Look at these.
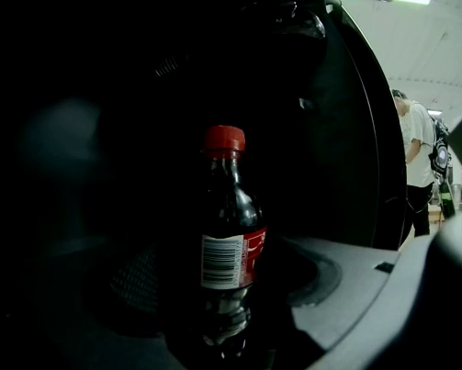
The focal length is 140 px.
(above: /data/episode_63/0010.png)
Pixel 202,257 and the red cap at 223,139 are 69 mm apart.
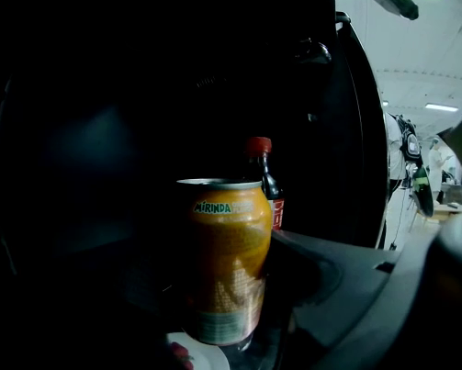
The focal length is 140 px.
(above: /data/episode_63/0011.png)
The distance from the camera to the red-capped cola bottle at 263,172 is 140 mm.
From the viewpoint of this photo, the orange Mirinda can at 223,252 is 65 mm away.
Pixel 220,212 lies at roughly 66 mm from the camera.
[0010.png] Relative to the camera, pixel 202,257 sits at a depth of 71 mm.
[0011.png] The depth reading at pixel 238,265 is 68 mm.
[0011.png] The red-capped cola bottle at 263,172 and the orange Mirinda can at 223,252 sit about 95 mm from each other.
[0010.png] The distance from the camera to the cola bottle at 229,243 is 71 mm.
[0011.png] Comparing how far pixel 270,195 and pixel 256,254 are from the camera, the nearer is pixel 256,254.
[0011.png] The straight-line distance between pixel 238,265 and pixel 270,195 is 77 mm.
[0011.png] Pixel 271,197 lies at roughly 129 mm from the camera.
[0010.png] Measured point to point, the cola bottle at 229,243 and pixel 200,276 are 27 mm apart.
